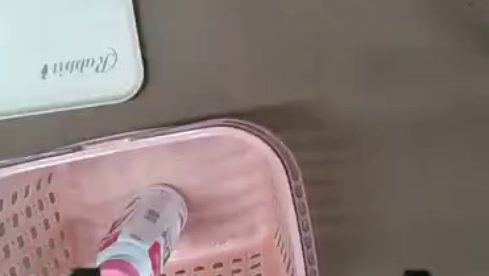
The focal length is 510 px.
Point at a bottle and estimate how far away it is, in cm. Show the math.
Position in the image: (132, 255)
Opposite edges: (109, 231), (161, 267)
Apparent size = sqrt((161 - 109)^2 + (267 - 231)^2) = 63 px
Physical size: about 5.5 cm
Distance = focal length * physical size / apparent size = 510 * 5.5 / 63 = 44.5 cm
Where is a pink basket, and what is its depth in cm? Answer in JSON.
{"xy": [27, 219], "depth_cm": 51.1}
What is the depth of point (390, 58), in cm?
58.8
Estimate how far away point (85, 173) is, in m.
0.583
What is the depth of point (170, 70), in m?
0.577
